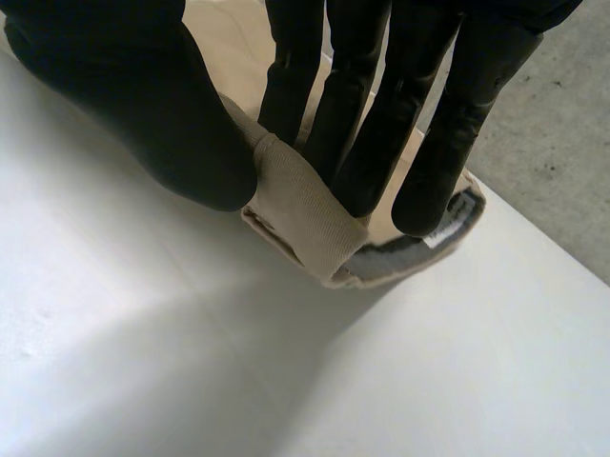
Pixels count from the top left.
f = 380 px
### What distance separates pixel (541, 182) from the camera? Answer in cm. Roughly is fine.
55 cm

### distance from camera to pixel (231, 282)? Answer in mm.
216 mm

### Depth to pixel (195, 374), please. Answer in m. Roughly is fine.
0.18 m

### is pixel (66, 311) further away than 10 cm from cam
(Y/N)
Y

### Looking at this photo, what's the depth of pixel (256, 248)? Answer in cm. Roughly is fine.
24 cm

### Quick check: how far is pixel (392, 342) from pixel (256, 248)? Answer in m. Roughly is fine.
0.11 m

